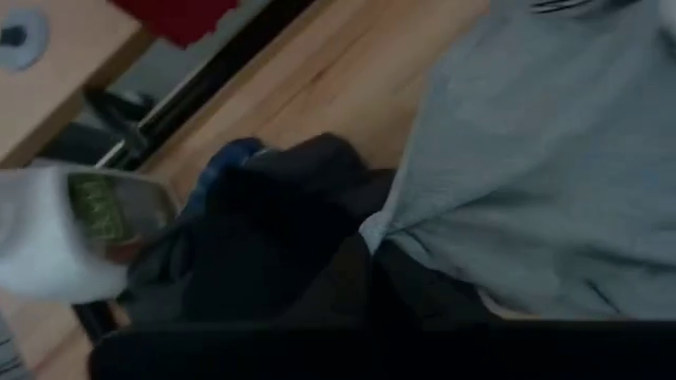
Prompt: What's the range from the camera to the surface at <274, 63>?
Response: 35.0 cm

Prompt: How far off is the surface at <168, 33> from whoever took this picture?
Response: 30.5 cm

Prompt: How far apart are the surface at <78, 321> and the surface at <571, 78> in real space, point to point?
Response: 53.9 cm

Prompt: Given the surface at <78, 321> and the surface at <566, 36>, return the one closer to the camera.
Response: the surface at <566, 36>

